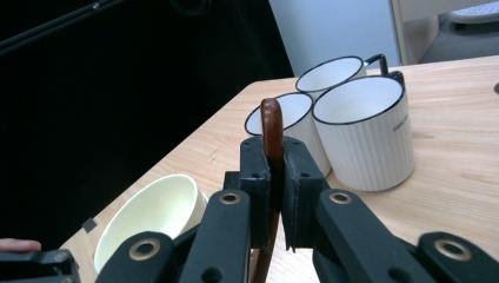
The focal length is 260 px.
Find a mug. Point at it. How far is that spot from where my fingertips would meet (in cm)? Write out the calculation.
Where the fingertips would meet: pixel (268, 156), depth ≈ 11.2 cm
Mug: pixel (360, 109), depth ≈ 28.3 cm
Ahead = object depth - fingertip depth = 28.3 - 11.2 = 17.1 cm
Right of the fingertips ≈ 11.6 cm
Down from the fingertips ≈ -4.2 cm
Distance = sqrt(ahead^2 + right^2 + down^2) = sqrt(17.1^2 + 11.6^2 + (-4.2)^2) = 21.1 cm
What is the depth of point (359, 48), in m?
1.52
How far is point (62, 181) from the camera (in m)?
1.13
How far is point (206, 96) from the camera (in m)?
1.59
